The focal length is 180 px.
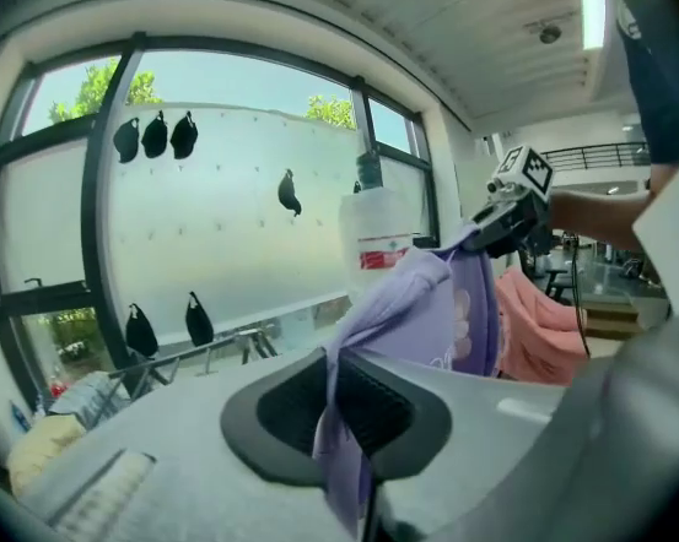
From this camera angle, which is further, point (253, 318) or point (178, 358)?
point (253, 318)

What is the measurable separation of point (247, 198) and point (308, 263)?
0.516 meters

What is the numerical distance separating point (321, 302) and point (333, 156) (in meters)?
1.005

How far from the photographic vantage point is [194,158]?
0.683 meters

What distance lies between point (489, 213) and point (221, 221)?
40.47 inches

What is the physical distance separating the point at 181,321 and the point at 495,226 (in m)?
1.179

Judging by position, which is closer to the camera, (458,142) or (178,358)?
(178,358)

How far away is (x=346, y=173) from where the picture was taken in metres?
1.216

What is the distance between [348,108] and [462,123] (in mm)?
1878

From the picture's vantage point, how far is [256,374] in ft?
0.240

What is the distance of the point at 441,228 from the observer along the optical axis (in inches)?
71.22

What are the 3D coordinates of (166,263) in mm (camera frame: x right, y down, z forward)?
(-824, -23, 682)

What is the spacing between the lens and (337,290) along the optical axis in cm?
126.1

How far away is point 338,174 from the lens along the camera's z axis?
1178 millimetres

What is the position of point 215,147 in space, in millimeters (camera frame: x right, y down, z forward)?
(-650, -641, 731)

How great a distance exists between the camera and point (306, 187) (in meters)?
1.058

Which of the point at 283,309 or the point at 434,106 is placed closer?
the point at 283,309

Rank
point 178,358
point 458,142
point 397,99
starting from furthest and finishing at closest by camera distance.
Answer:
point 458,142 > point 397,99 > point 178,358

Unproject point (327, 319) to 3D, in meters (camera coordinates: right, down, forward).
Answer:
(-0.085, 0.342, 1.284)

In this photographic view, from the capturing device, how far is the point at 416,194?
165.3 centimetres

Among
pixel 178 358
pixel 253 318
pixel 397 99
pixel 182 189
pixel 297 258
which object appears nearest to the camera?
pixel 178 358

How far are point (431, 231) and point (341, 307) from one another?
4.166 feet

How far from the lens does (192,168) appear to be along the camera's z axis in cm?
68.6
